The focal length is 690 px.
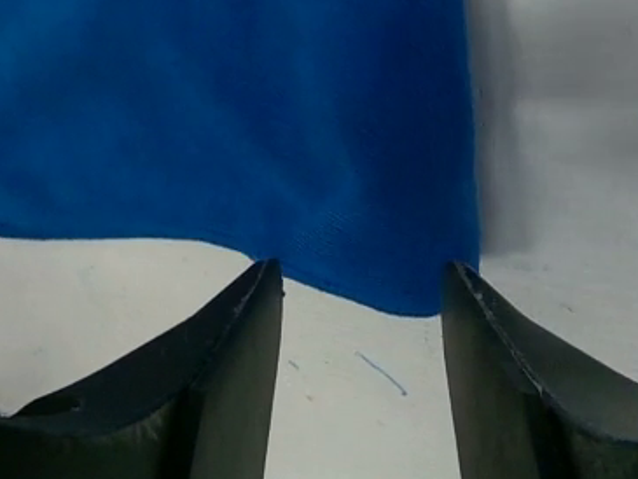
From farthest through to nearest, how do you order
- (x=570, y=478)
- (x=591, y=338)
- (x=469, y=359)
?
1. (x=591, y=338)
2. (x=469, y=359)
3. (x=570, y=478)

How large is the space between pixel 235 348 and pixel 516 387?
0.131ft

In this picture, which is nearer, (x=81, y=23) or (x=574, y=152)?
(x=574, y=152)

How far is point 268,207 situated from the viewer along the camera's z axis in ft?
0.72

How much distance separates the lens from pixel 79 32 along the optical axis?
0.735ft

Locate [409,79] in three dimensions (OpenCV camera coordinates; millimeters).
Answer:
(23, -40, 169)

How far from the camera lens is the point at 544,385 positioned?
0.08m

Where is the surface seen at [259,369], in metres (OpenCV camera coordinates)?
(-0.010, 0.023, 0.124)

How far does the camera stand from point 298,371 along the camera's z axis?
0.29 metres

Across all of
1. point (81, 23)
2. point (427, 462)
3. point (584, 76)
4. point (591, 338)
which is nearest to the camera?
point (584, 76)

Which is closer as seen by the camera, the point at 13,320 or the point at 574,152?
the point at 574,152

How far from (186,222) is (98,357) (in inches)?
6.74

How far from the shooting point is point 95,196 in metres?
0.28

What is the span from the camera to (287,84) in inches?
7.31

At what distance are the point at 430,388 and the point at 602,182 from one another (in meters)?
0.11

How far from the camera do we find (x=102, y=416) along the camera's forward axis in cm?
7.1

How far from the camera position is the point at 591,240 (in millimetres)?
180

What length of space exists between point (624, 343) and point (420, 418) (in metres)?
0.09

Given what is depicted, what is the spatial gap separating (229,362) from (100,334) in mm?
297

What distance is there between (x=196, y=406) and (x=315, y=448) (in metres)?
0.25

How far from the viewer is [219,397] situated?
92 millimetres

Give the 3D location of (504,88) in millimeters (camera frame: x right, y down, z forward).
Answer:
(47, -38, 170)

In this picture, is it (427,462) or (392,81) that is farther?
(427,462)
